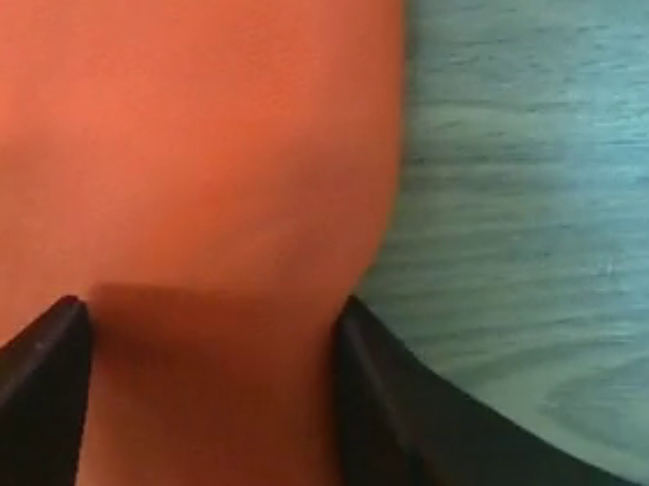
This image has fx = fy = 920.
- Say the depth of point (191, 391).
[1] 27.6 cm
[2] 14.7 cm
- 2
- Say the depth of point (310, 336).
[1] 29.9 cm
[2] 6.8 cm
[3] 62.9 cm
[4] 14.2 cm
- 4
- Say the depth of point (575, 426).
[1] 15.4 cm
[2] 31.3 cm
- 1
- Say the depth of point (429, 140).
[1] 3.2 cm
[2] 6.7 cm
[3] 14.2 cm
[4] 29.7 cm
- 3
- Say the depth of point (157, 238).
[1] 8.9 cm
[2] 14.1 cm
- 2
